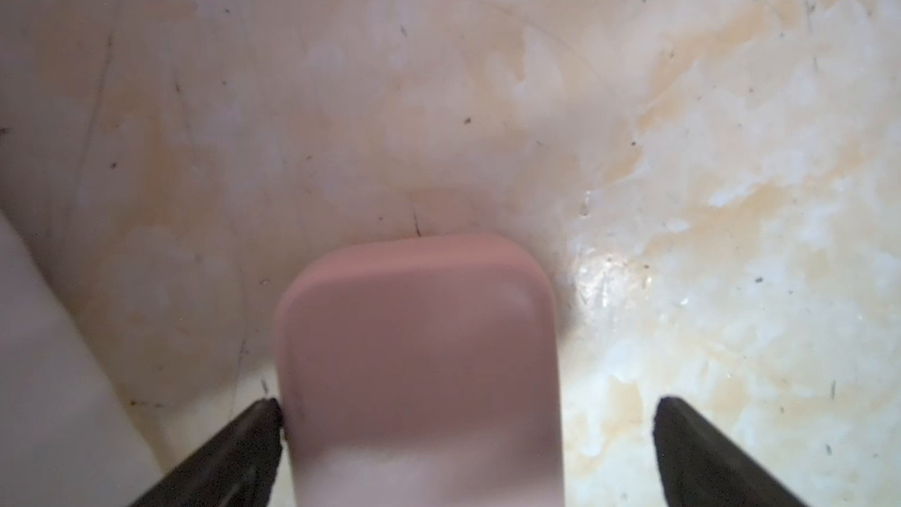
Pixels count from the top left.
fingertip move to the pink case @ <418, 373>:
1 cm to the left / 1 cm up / 0 cm forward
